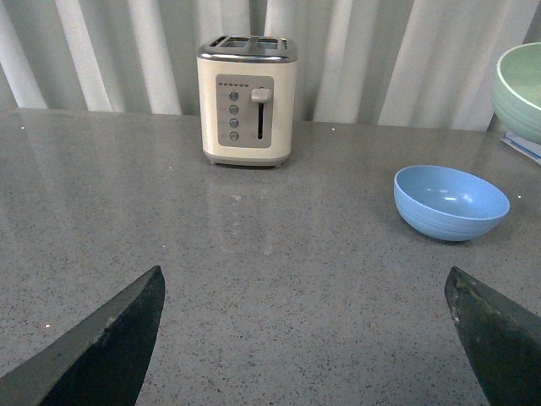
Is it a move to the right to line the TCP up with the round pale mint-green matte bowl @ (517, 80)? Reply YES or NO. YES
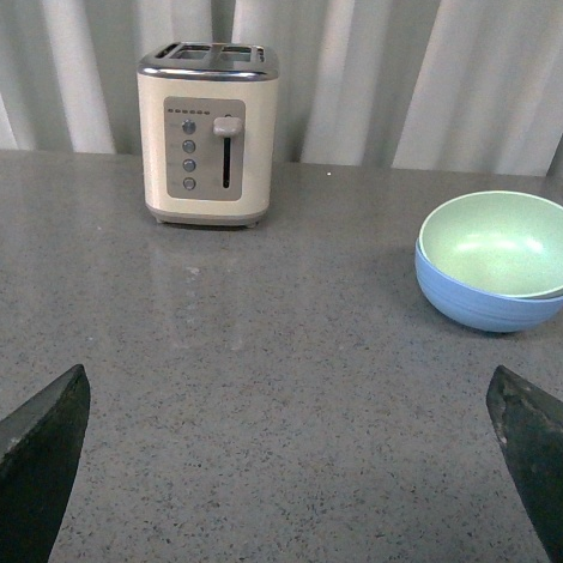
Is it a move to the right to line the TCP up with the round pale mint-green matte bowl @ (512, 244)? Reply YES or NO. YES
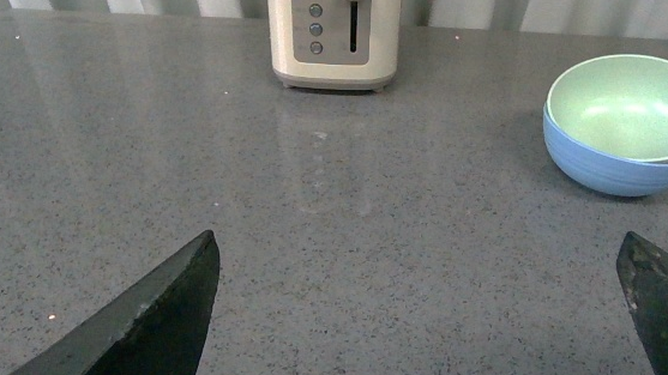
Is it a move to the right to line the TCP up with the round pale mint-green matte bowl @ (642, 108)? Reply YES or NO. YES
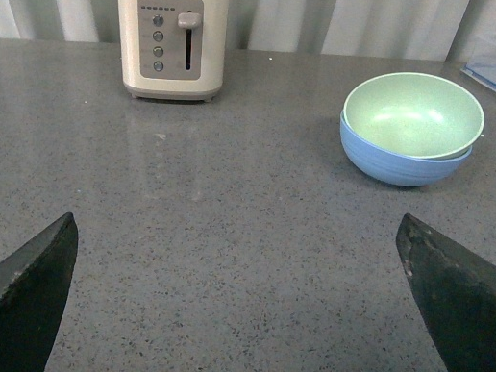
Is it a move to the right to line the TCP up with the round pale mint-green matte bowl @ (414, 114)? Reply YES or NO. YES
